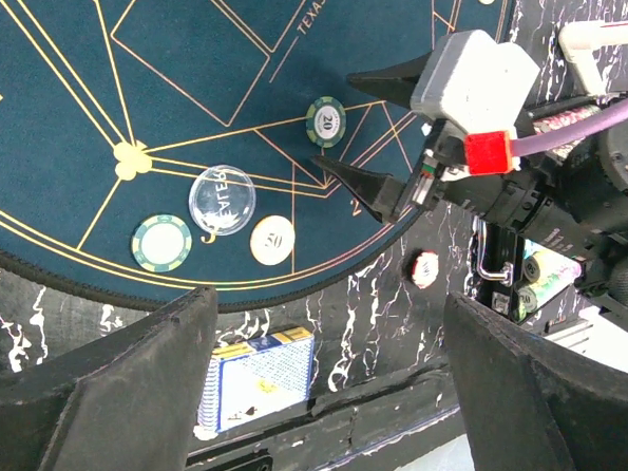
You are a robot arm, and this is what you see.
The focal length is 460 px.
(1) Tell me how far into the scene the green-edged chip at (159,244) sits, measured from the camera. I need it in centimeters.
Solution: 30.9 cm
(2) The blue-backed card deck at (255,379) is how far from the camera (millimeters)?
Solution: 373 mm
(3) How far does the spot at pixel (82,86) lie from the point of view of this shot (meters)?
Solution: 0.261 m
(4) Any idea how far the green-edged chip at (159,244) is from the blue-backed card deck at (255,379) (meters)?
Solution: 0.140 m
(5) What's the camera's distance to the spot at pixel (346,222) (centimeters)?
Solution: 41.5 cm
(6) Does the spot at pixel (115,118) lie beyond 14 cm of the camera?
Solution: Yes
